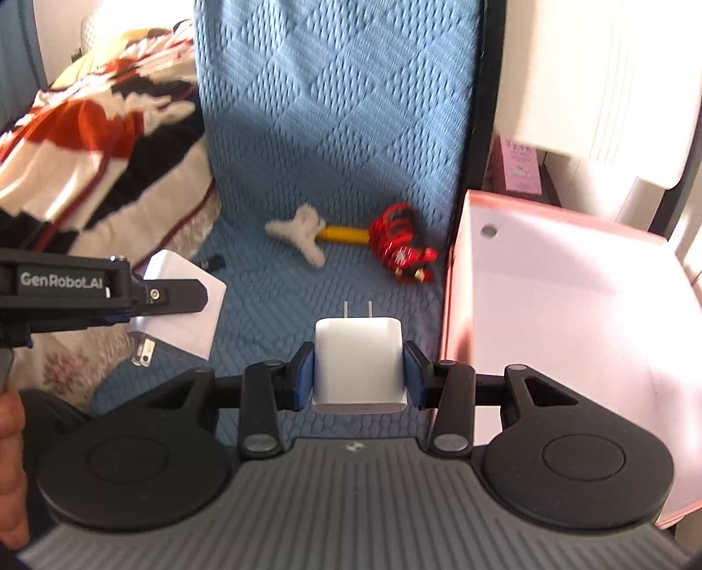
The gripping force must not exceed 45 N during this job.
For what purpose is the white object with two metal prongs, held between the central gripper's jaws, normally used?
Charging electronic devices

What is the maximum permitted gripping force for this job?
45 N

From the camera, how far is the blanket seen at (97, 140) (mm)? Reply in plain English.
Somewhere near 279mm.

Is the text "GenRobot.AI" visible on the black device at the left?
Yes, it is

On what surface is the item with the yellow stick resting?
It is resting on a blue quilted fabric.

